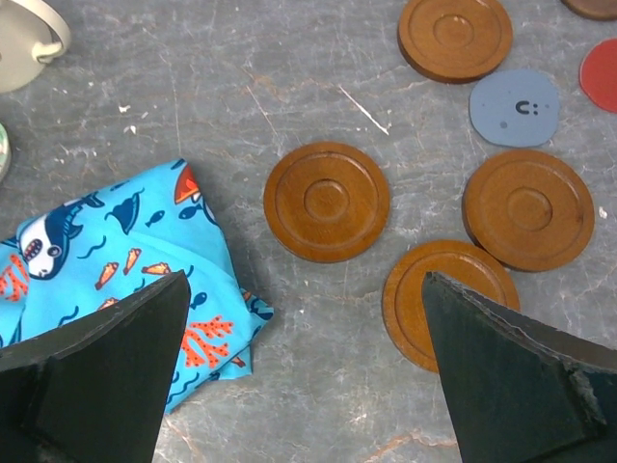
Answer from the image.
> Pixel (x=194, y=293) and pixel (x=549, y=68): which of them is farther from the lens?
pixel (x=549, y=68)
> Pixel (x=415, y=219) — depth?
0.366 meters
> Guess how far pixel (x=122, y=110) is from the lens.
0.402 meters
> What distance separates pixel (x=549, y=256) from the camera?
0.345 meters
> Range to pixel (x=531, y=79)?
0.396 meters
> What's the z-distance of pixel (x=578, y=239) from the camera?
0.347 meters
